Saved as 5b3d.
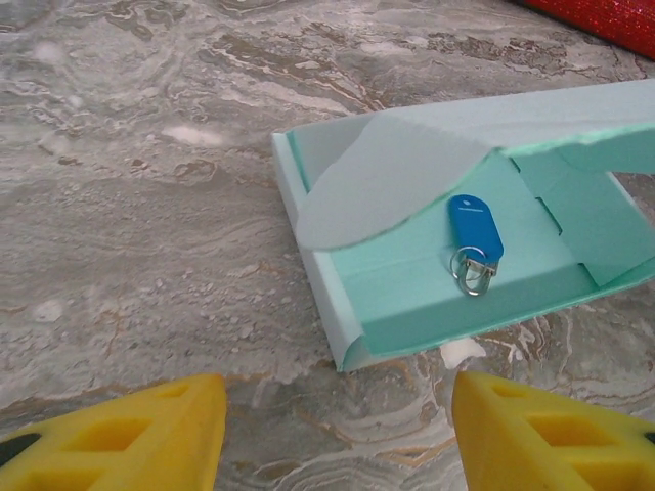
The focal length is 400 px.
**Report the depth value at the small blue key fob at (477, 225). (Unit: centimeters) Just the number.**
20.7

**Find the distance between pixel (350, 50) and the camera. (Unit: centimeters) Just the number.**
28.6

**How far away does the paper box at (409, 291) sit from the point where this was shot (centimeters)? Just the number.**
19.4

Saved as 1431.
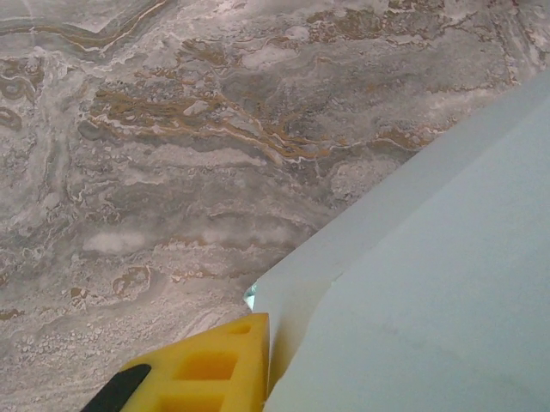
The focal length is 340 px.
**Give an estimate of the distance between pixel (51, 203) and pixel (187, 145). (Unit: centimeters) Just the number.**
8.6

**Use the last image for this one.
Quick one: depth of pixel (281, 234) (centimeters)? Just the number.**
21.0

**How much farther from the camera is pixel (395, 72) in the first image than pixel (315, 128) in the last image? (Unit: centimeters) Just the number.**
5.2

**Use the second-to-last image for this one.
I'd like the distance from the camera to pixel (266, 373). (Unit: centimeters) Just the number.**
16.7

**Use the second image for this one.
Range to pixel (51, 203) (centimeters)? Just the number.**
19.4

